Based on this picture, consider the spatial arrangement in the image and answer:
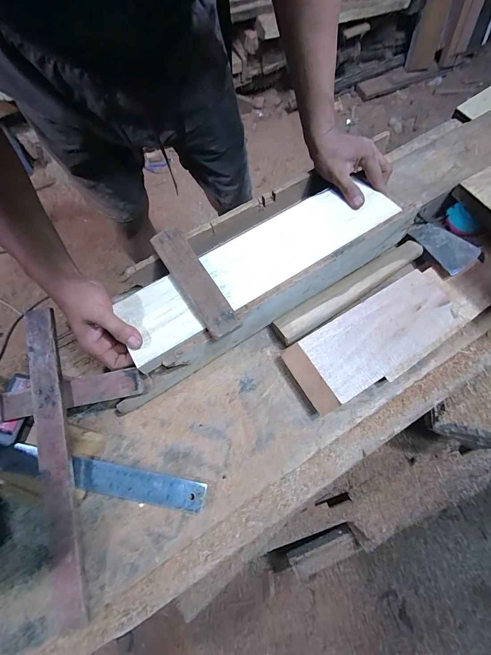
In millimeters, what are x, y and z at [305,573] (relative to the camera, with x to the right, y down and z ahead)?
(183, 745, 893)

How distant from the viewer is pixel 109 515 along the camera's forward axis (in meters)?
0.398

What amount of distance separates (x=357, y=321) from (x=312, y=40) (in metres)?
0.386

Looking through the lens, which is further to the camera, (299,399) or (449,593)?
(449,593)

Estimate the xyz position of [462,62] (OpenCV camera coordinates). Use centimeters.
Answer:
(119.7, -146.3, 162.7)

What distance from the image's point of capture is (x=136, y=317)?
40.0 cm

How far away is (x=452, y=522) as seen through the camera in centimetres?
110.0

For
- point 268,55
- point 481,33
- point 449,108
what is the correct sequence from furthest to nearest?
point 481,33 > point 449,108 > point 268,55

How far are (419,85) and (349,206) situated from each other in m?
1.752

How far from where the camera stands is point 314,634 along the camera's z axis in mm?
1026

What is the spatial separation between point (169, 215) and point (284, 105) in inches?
32.82

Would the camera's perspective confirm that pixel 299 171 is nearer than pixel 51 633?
No

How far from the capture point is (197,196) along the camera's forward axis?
4.432 feet

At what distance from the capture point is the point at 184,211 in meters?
1.366

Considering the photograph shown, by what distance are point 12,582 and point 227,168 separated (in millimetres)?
772

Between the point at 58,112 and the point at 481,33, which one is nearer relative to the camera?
the point at 58,112

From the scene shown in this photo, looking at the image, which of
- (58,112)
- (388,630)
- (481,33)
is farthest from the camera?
(481,33)

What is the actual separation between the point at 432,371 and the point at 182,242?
1.457 ft

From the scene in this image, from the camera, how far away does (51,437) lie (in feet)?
1.222

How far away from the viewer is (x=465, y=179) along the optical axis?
508 mm

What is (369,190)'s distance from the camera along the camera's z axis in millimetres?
477

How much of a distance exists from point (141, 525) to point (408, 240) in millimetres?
606

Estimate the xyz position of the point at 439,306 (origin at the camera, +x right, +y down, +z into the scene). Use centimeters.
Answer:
(29.4, -3.2, 44.7)
